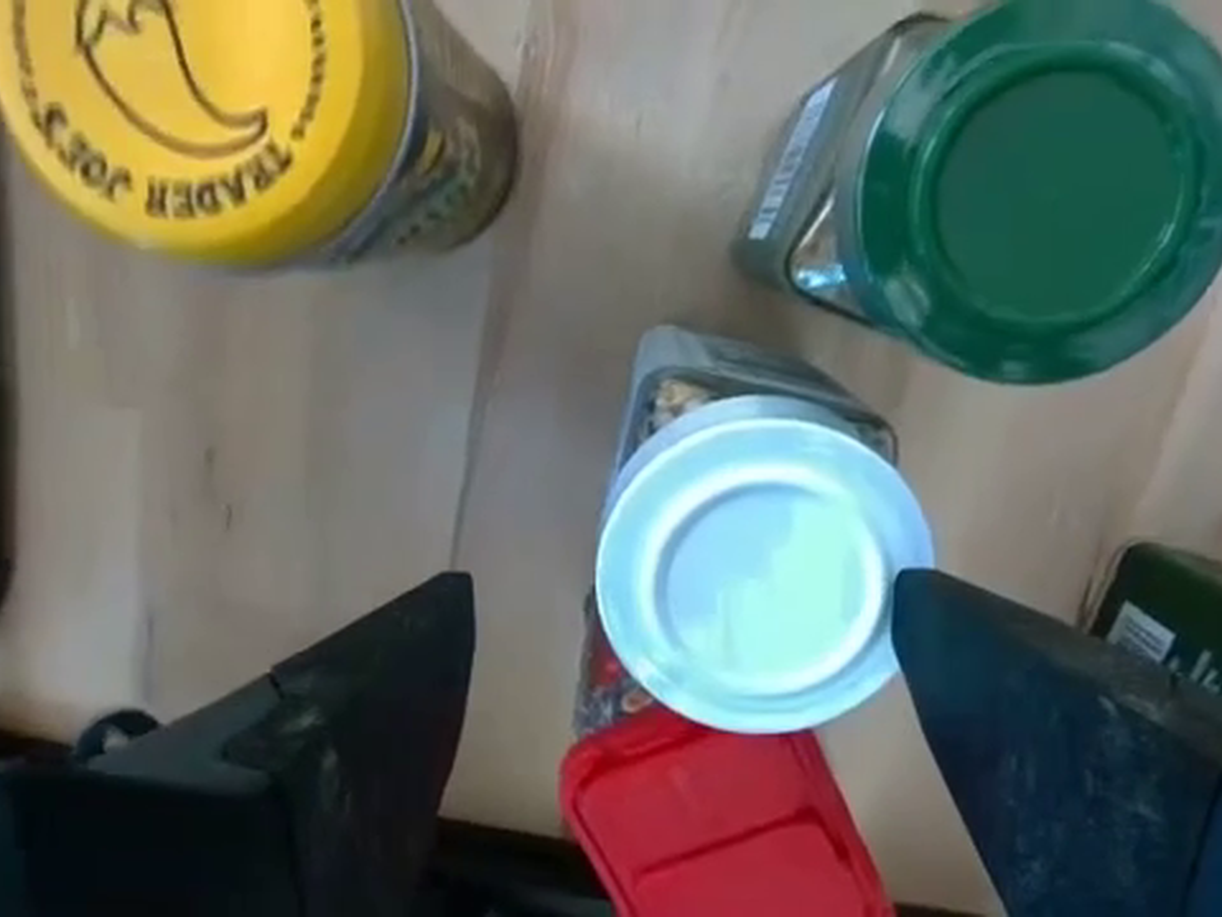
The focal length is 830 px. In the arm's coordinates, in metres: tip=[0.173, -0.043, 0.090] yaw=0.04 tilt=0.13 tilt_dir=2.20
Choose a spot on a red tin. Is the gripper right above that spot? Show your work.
Red tin: pixel (724, 816)
Spot straight below the gripper: (677, 611)
Gap right in the image ≈ 0.008 m
Gap up in the image ≈ -0.039 m
Image right, in the arm's axes = (cos(yaw), sin(yaw)) = (cos(0.04), sin(0.04)) = (0.999, 0.040)
Image up, in the arm's axes = (-sin(yaw), cos(yaw)) = (-0.040, 0.999)
Move = gap right × image right + gap up × image up = 0.008 × (0.999, 0.040) + (-0.039) × (-0.040, 0.999) = (0.010, -0.039) m
Target = tip + move = (0.173, -0.043) + (0.010, -0.039) = (0.183, -0.082) m
Distance to move = √(0.010² + (-0.039)²) = 0.040 m
Lined up (within 0.02 m)? 0.040 ≥ 0.02, so no
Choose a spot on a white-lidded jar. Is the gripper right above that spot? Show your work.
White-lidded jar: pixel (762, 566)
Spot straight below the gripper: (677, 611)
Gap right in the image ≈ 0.010 m
Gap up in the image ≈ 0.010 m
Image right, in the arm's axes = (cos(yaw), sin(yaw)) = (cos(0.04), sin(0.04)) = (0.999, 0.040)
Image up, in the arm's axes = (-sin(yaw), cos(yaw)) = (-0.040, 0.999)
Move = gap right × image right + gap up × image up = 0.010 × (0.999, 0.040) + 0.010 × (-0.040, 0.999) = (0.010, 0.010) m
Target = tip + move = (0.173, -0.043) + (0.010, 0.010) = (0.183, -0.033) m
Distance to move = √(0.010² + 0.010²) = 0.014 m
Lined up (within 0.02 m)? 0.014 < 0.02, so yes
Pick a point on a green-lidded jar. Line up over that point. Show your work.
Green-lidded jar: pixel (1047, 177)
Spot straight below the gripper: (677, 611)
Gap right in the image ≈ 0.038 m
Gap up in the image ≈ 0.054 m
Image right, in the arm's axes = (cos(yaw), sin(yaw)) = (cos(0.04), sin(0.04)) = (0.999, 0.040)
Image up, in the arm's axes = (-sin(yaw), cos(yaw)) = (-0.040, 0.999)
Move = gap right × image right + gap up × image up = 0.038 × (0.999, 0.040) + 0.054 × (-0.040, 0.999) = (0.036, 0.055) m
Target = tip + move = (0.173, -0.043) + (0.036, 0.055) = (0.209, 0.012) m
Distance to move = √(0.036² + 0.055²) = 0.066 m
Lined up before the move (within 0.02 m)? 0.066 ≥ 0.02, so no
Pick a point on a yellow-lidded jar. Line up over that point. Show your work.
Yellow-lidded jar: pixel (199, 115)
Spot straight below the gripper: (677, 611)
Gap right in the image ≈ -0.051 m
Gap up in the image ≈ 0.061 m
Image right, in the arm's axes = (cos(yaw), sin(yaw)) = (cos(0.04), sin(0.04)) = (0.999, 0.040)
Image up, in the arm's axes = (-sin(yaw), cos(yaw)) = (-0.040, 0.999)
Move = gap right × image right + gap up × image up = -0.051 × (0.999, 0.040) + 0.061 × (-0.040, 0.999) = (-0.053, 0.059) m
Target = tip + move = (0.173, -0.043) + (-0.053, 0.059) = (0.120, 0.016) m
Distance to move = √((-0.053)² + 0.059²) = 0.079 m
Lined up before the move (within 0.02 m)? 0.079 ≥ 0.02, so no
